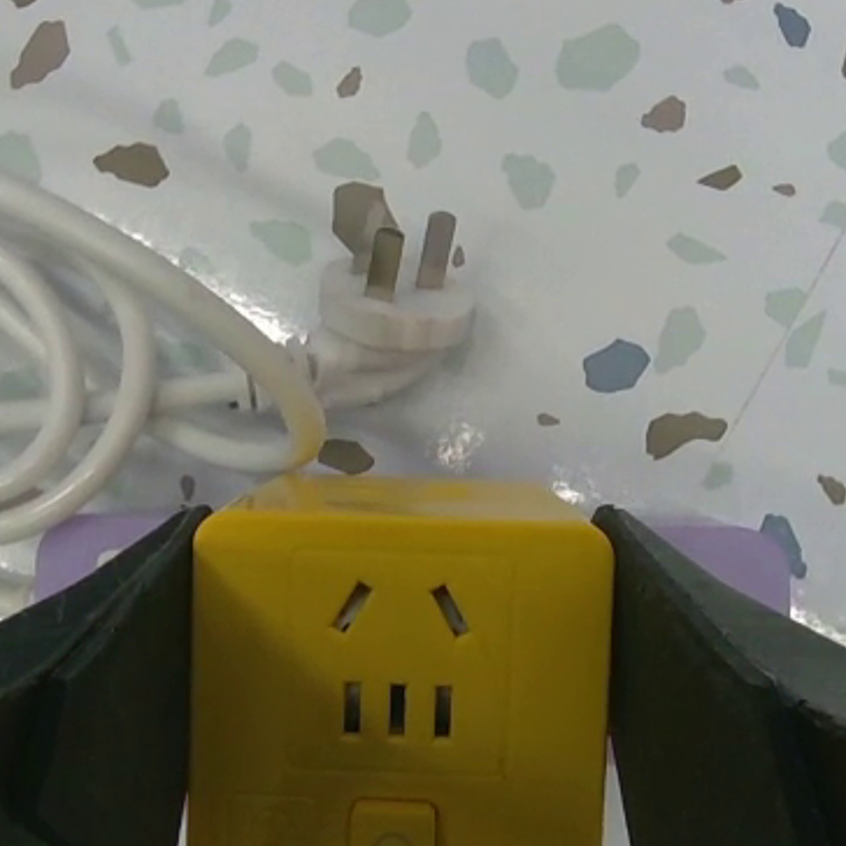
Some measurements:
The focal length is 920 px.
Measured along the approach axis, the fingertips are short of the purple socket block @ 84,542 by 0.02 metres.
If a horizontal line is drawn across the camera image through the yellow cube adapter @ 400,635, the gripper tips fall above it.
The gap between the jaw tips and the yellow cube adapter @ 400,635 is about 0.03 metres.
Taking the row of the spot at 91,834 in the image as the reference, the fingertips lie above it.
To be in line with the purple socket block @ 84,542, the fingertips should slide 0.07 metres left.
